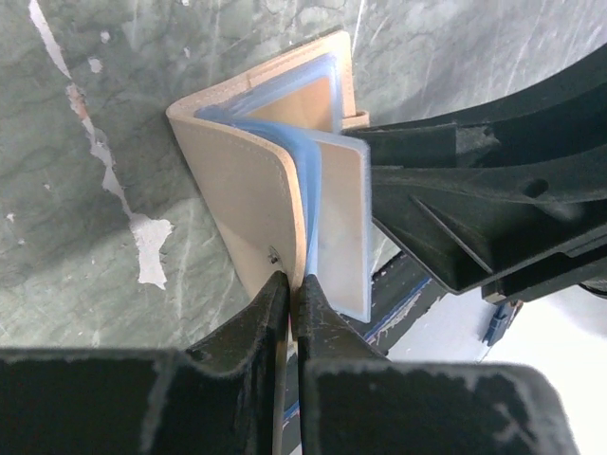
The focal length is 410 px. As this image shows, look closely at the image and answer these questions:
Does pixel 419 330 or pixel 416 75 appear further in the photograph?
pixel 419 330

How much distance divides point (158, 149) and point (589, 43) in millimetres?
526

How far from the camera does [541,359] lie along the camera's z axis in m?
0.899

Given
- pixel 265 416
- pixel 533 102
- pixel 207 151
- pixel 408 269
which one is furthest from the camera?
pixel 408 269

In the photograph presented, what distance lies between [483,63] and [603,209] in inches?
7.82

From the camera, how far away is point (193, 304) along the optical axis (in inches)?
7.65

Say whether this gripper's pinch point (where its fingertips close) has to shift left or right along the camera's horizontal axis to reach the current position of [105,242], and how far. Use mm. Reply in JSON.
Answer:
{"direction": "left", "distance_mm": 69}

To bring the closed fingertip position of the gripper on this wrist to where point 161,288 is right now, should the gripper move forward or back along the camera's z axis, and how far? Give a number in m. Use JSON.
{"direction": "forward", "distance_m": 0.027}

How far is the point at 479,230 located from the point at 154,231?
13.3cm

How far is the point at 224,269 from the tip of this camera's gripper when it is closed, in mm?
61

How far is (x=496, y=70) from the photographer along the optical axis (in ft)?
1.045

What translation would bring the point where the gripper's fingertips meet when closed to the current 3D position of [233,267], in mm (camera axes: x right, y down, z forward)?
(-32, 1, 53)

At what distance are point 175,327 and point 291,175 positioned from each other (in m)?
0.112

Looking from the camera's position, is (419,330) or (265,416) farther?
(419,330)

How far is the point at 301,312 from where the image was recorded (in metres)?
0.105

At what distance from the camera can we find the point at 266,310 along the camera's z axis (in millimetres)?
103

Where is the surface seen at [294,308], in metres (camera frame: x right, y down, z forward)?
(-0.003, 0.024, 0.121)

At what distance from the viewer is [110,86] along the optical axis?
12.9cm

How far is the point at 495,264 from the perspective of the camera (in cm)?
17.0

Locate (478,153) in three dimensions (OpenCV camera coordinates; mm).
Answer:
(76, -32, 176)

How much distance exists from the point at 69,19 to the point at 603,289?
231 mm

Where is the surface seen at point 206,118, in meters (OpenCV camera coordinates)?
(-0.035, -0.039, 0.148)

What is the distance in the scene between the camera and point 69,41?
0.117 m

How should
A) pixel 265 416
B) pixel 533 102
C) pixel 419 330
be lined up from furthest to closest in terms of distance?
pixel 419 330, pixel 533 102, pixel 265 416

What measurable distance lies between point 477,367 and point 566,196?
4.93 inches

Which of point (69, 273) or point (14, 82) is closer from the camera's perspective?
point (14, 82)

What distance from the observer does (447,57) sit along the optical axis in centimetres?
25.9
